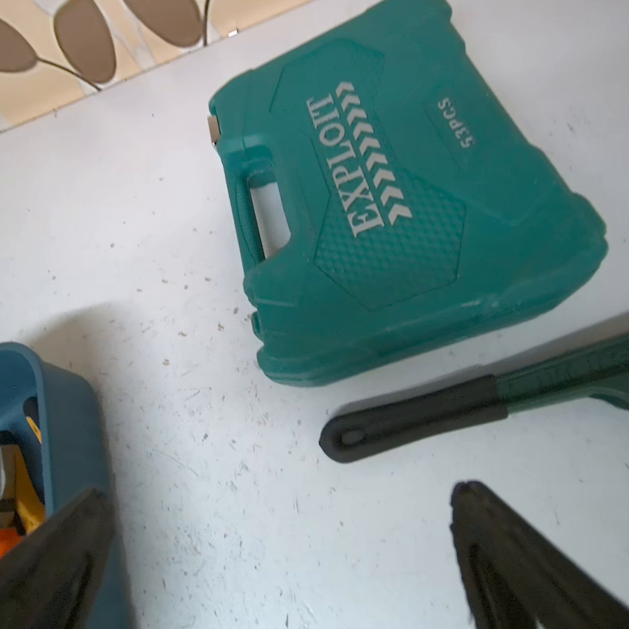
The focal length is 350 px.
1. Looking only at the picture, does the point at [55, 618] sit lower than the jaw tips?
yes
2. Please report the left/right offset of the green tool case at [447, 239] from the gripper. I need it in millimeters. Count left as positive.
-91
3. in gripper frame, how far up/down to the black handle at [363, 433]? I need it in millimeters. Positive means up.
-72
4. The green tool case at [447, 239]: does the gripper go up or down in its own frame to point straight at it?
up
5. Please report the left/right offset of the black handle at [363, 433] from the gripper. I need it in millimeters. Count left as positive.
-49
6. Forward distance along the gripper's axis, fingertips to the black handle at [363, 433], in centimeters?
10.0
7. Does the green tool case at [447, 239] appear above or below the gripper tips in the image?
above
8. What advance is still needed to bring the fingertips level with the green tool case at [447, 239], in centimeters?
13.2
